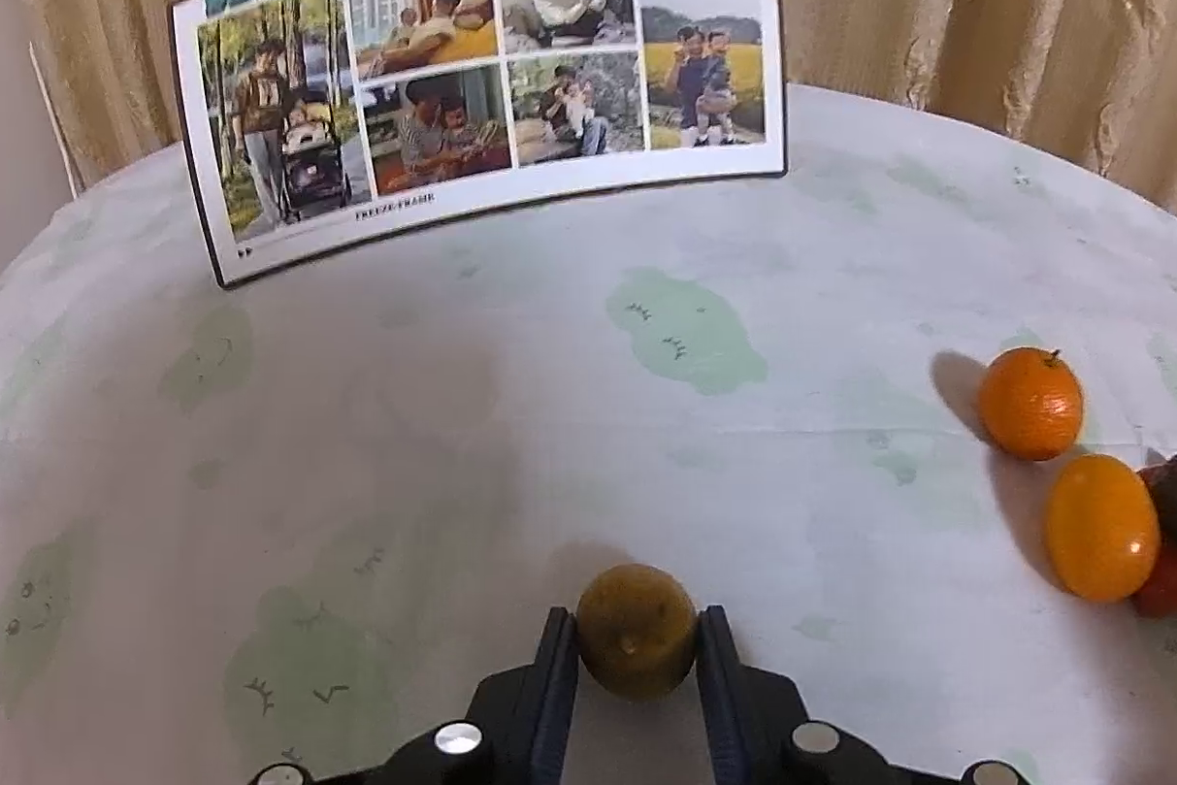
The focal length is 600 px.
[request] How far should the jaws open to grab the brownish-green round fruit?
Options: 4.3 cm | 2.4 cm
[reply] 2.4 cm
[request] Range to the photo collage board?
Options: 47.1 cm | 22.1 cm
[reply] 22.1 cm
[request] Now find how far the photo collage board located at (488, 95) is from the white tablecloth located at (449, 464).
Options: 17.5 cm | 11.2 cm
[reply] 17.5 cm
